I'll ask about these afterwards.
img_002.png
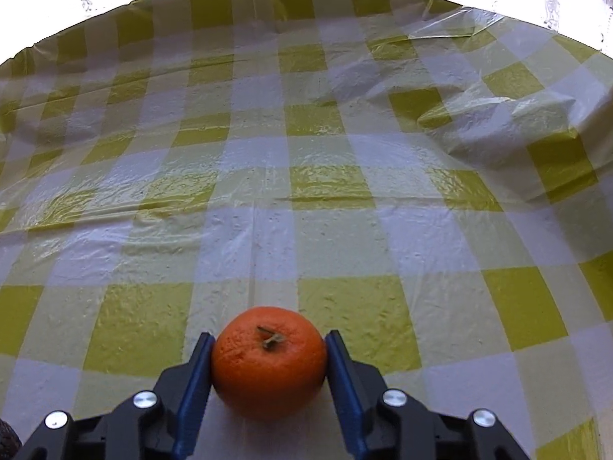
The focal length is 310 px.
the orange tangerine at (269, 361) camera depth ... 10cm
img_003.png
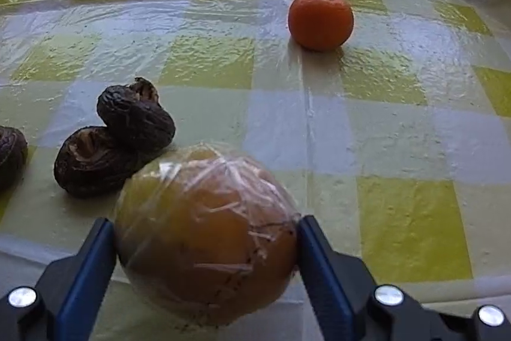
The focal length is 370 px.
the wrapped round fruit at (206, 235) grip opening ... 6cm
